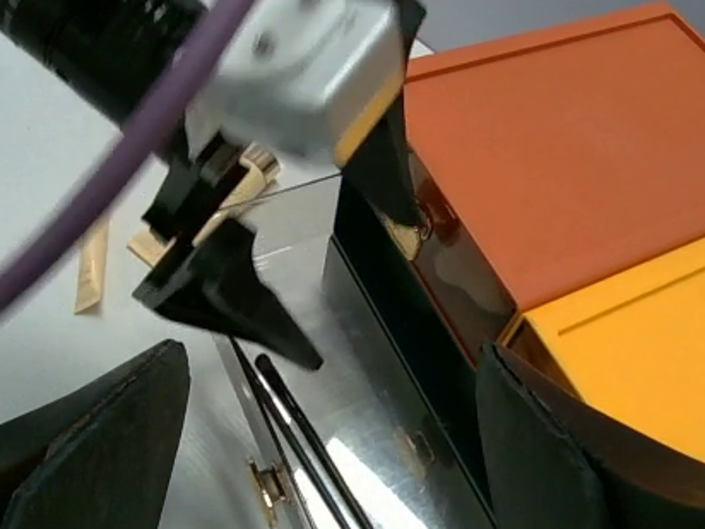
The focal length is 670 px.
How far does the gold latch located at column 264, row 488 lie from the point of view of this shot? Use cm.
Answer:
It's roughly 34.8 centimetres from the lens.
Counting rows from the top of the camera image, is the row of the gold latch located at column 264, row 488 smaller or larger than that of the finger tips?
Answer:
The row number is larger for the gold latch located at column 264, row 488.
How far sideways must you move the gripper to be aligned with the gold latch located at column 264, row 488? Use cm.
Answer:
4.4 centimetres left, more or less.
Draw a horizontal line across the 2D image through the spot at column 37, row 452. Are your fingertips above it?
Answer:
Yes.
